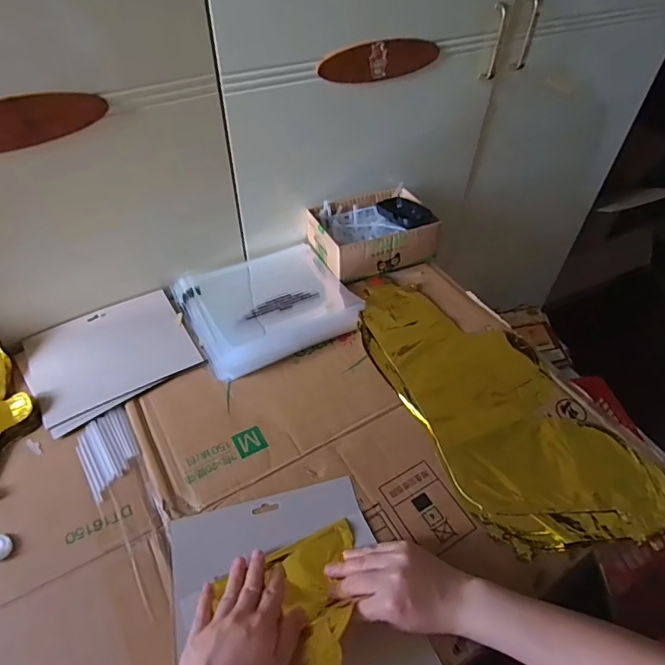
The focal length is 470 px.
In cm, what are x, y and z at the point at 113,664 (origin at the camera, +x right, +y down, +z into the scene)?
(-19.3, 29.3, 41.0)

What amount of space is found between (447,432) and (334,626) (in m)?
0.255

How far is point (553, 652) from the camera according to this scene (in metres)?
0.379

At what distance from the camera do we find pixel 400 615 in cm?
39.5

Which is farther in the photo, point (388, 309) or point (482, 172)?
point (482, 172)

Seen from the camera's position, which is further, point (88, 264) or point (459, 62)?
point (459, 62)

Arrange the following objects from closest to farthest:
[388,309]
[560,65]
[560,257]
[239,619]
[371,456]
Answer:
[239,619] → [371,456] → [388,309] → [560,65] → [560,257]

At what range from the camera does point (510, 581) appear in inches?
18.41

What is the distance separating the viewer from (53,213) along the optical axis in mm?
606

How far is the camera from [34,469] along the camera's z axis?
0.529 metres

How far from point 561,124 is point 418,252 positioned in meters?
0.757

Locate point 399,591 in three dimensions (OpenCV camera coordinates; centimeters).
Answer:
(5.8, 22.5, 40.0)

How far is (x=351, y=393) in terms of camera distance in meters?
0.608

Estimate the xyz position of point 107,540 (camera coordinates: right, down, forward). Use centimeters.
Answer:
(-23.0, 21.4, 47.9)

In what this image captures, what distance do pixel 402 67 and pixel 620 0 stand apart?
27.56 inches

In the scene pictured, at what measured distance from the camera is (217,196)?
27.59 inches

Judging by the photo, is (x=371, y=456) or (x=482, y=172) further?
(x=482, y=172)

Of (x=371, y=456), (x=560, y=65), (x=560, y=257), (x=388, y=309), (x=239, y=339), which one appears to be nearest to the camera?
(x=371, y=456)

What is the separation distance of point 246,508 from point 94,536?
15.5 cm

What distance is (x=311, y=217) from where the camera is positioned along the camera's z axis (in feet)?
2.478

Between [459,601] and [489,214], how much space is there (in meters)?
1.279

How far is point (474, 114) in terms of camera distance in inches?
32.00

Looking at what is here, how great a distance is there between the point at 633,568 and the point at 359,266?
2.623 feet
